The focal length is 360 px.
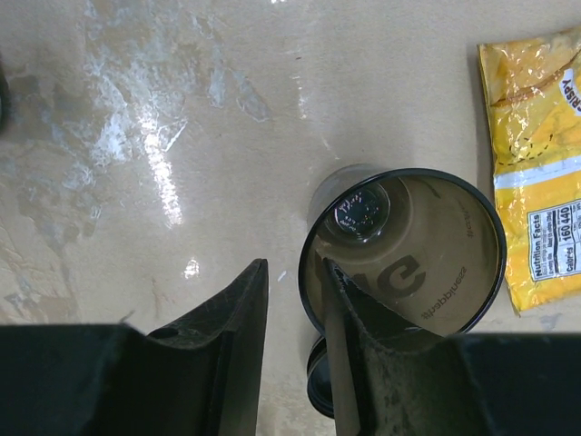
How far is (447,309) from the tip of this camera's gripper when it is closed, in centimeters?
8.3

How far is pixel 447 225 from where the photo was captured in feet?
0.600

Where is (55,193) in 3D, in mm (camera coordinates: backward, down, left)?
(-223, -19, 153)

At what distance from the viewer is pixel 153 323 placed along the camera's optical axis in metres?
0.257

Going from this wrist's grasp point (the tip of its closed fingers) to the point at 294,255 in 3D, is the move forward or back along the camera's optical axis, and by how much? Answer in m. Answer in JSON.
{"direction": "forward", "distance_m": 0.097}

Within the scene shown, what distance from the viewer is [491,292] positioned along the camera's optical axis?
0.156 m

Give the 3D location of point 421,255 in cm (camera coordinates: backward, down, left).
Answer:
(-20.3, 1.8, -7.1)

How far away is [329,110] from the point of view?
0.217m

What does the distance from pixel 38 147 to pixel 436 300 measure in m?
0.245

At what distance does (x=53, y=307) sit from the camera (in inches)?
9.78

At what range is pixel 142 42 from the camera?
0.199m

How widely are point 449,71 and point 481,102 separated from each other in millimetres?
29

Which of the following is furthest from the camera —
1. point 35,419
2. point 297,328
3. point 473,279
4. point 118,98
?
point 297,328

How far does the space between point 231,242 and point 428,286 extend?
127mm

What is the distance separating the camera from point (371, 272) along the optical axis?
0.220 meters

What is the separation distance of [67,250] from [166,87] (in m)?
0.127

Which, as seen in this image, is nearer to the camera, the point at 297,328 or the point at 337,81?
the point at 337,81

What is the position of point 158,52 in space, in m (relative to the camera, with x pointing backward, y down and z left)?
(-0.201, -0.097, 0.079)

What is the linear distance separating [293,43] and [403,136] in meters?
0.087

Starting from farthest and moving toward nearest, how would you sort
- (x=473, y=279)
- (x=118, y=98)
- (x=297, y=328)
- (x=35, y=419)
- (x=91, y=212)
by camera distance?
(x=297, y=328) > (x=91, y=212) > (x=118, y=98) > (x=473, y=279) > (x=35, y=419)

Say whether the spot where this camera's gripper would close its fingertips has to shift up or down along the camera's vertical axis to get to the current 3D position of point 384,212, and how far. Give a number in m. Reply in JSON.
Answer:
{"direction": "up", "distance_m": 0.025}

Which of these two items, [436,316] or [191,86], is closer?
[436,316]

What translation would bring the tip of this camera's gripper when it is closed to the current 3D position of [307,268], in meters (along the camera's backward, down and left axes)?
(0.002, 0.001, -0.005)

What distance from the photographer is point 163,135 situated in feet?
0.709

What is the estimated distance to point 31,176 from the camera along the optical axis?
21.9 centimetres

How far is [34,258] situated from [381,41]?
261 millimetres

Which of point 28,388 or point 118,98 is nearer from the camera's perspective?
point 28,388
